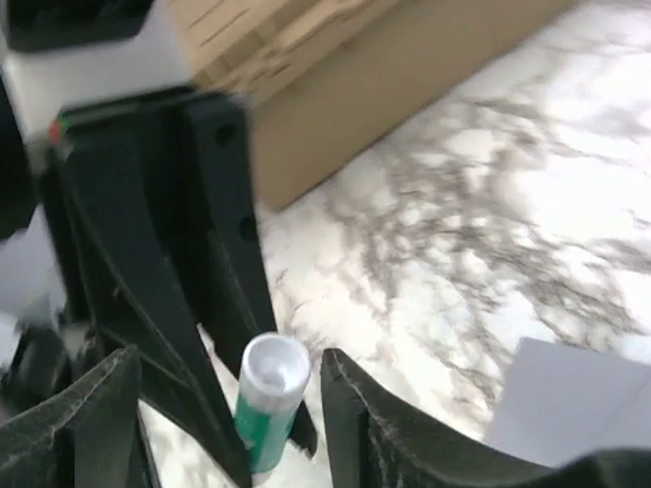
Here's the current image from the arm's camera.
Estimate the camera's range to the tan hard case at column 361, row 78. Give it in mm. 539 mm
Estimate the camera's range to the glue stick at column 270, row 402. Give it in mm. 152 mm
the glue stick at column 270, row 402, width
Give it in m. 0.018 m
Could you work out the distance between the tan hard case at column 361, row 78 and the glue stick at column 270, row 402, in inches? 18.4 in
